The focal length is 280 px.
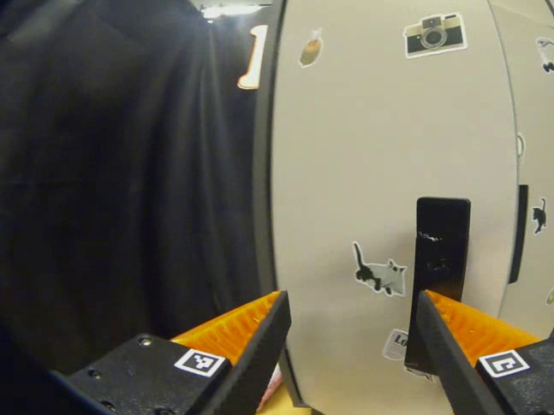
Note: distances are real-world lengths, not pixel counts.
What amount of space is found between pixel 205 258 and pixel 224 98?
2.114ft

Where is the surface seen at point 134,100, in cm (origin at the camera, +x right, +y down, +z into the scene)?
(-39.2, -28.2, 58.8)

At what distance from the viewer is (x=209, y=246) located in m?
0.956

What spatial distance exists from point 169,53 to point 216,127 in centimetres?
34.4

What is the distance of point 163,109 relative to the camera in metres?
0.743

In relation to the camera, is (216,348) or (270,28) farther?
(270,28)

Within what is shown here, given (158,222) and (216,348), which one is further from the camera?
(158,222)

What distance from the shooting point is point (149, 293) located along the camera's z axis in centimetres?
66.7

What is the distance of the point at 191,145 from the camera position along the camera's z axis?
2.940ft

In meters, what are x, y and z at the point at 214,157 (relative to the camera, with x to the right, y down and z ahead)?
(-0.225, -0.190, 0.930)

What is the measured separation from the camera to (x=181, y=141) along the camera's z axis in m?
0.867

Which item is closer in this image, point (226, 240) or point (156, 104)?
point (156, 104)

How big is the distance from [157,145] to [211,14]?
695 millimetres

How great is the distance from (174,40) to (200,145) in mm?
428

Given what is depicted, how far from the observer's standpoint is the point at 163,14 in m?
0.583

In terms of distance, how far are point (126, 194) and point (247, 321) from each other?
613mm

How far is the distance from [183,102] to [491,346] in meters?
1.007

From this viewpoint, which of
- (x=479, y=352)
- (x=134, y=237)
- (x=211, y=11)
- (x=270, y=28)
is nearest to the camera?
(x=479, y=352)

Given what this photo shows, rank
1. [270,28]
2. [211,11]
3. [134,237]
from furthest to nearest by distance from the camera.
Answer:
[211,11], [134,237], [270,28]

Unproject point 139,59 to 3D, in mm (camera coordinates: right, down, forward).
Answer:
(-402, -406, 560)

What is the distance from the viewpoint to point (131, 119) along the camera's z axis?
59.4cm

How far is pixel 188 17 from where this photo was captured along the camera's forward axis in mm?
731

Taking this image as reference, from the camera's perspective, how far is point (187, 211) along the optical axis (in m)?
0.882
